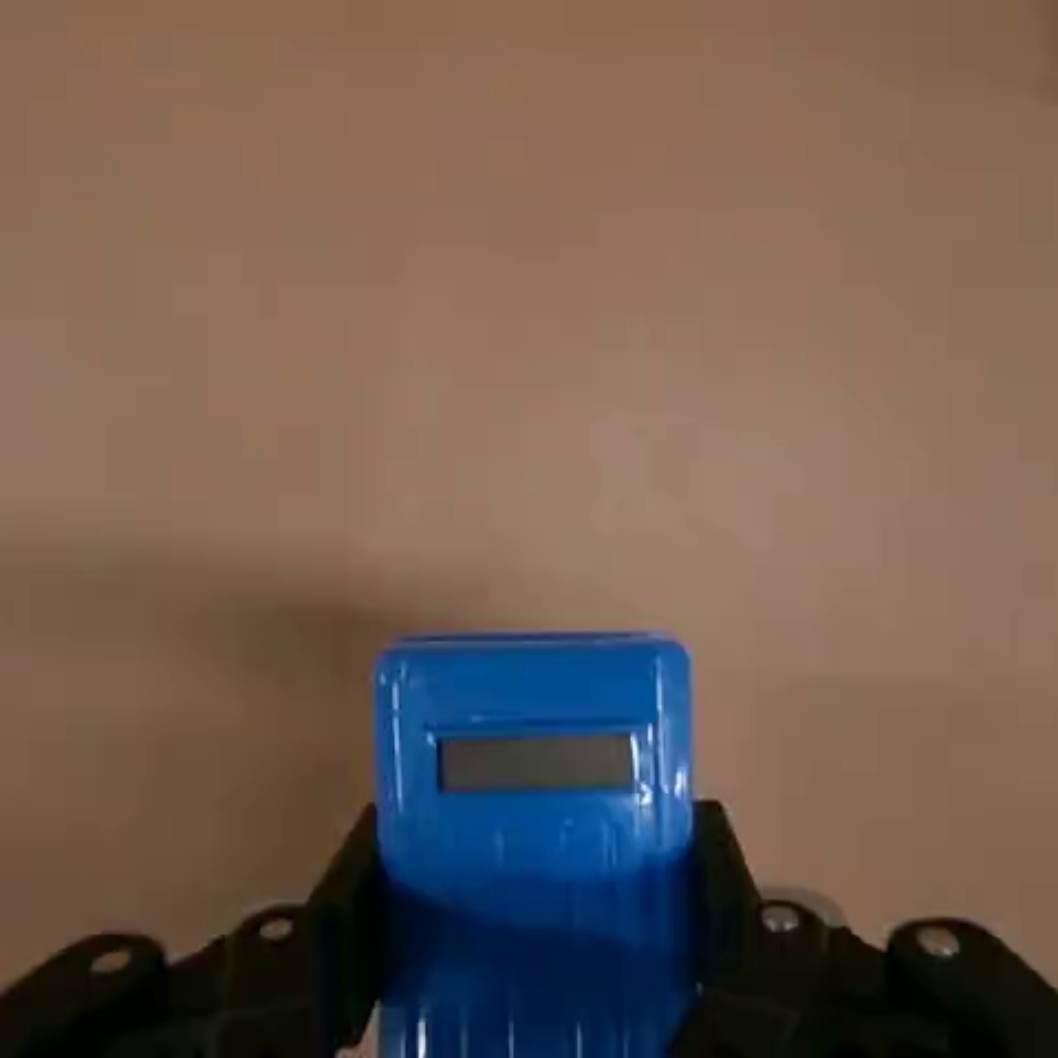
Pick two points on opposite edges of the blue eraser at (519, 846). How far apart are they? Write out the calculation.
True size ≈ 4.8 cm
Endpoints: (379, 848), (690, 844)
Apparent size = sqrt((690 - 379)^2 + (848 - 844)^2) = 311 px
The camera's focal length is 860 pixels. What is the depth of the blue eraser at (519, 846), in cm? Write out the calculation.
Depth = focal length * true size / apparent size = 860 * 4.8 / 311 = 13.3 cm
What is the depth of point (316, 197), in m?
0.301
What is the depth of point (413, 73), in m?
0.305
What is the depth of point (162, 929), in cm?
29.1
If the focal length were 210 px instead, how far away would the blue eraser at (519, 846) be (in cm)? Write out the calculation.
Depth = focal length * true size / apparent size = 210 * 4.8 / 311 = 3.2 cm
